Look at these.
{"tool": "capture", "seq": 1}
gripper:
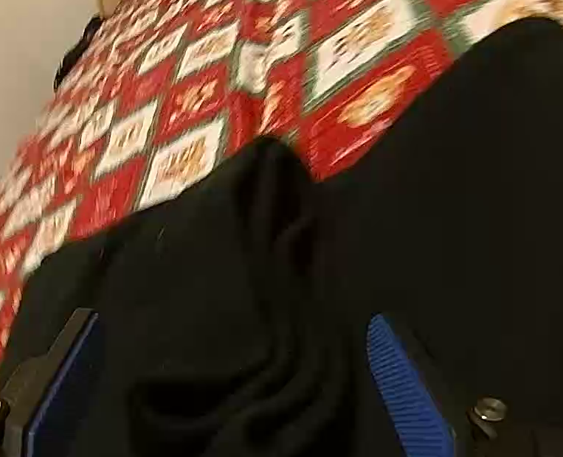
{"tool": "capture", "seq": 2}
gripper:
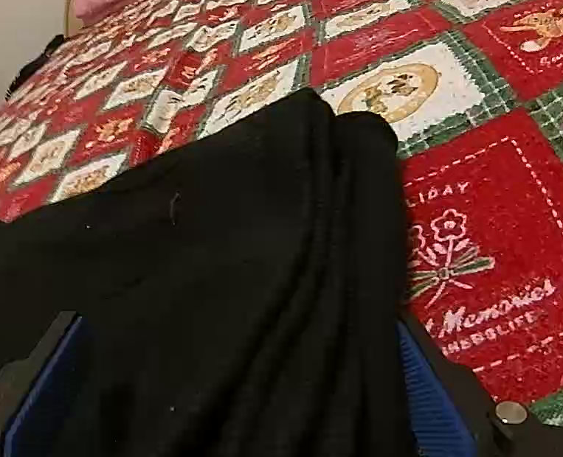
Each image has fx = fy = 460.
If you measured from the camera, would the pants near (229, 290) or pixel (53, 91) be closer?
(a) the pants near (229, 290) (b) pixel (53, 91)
a
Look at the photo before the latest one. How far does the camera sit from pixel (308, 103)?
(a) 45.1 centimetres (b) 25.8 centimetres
b
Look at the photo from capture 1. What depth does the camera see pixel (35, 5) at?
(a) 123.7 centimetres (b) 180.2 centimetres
b
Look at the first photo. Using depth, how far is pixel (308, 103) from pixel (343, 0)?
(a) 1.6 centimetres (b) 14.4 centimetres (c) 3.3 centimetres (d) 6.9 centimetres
b
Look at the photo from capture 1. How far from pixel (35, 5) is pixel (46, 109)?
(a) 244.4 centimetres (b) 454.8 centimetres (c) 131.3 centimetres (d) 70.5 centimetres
c
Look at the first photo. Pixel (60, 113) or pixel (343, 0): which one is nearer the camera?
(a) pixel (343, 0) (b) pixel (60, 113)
a
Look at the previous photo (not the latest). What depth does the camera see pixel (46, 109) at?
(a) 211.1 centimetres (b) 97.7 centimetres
b
